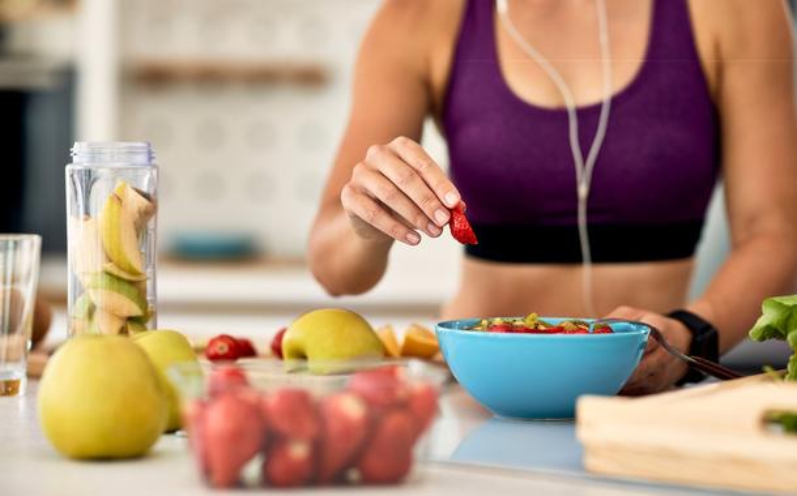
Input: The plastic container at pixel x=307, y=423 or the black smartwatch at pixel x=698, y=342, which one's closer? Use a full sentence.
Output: Looking at the black smartwatch at pixel x=698, y=342 and the plastic container at pixel x=307, y=423, the camera sits closer to the plastic container.
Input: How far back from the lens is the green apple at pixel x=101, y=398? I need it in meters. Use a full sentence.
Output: The green apple at pixel x=101, y=398 has a depth from the camera of 1.3 m.
